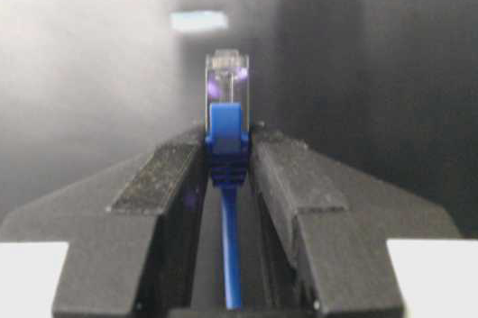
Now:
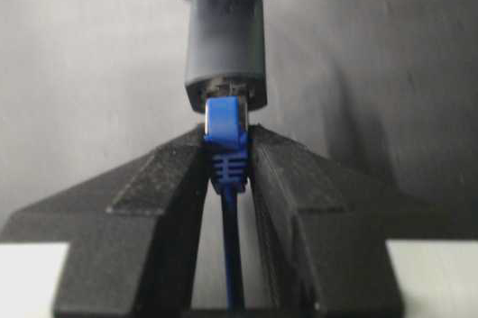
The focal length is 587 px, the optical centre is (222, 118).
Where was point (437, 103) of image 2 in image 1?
out of view
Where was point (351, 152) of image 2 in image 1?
[346, 4]
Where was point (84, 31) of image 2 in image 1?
out of view
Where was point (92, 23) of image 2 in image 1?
out of view
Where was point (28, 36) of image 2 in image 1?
out of view
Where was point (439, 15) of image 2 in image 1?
out of view
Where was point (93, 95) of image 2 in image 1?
out of view
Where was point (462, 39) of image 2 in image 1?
out of view
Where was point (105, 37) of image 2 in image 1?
out of view
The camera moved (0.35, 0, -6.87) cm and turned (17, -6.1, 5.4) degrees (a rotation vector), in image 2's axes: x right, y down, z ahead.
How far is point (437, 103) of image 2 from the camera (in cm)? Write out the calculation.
Match in image 1: out of view, so can't triangulate
Depth by eye ≈ 26.8 cm
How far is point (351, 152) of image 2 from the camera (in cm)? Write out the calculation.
Match in image 1: (346, 4)
Lens distortion: small
Without the rotation = (346, 4) rotated by (-17, 6.1, -5.4) degrees = (408, 165)
Shift in x = 408 - 351 = 57 px
Pixels from centre = 408 - 222 = 186 px
Depth = (focal length · move right - pixels from centre · move ahead) / shift = (587 · 0.35 - 186 · (-6.87)) / 57 = (205.45 - (-1277.82)) / 57 = 1483.27 / 57 = 26.0 cm
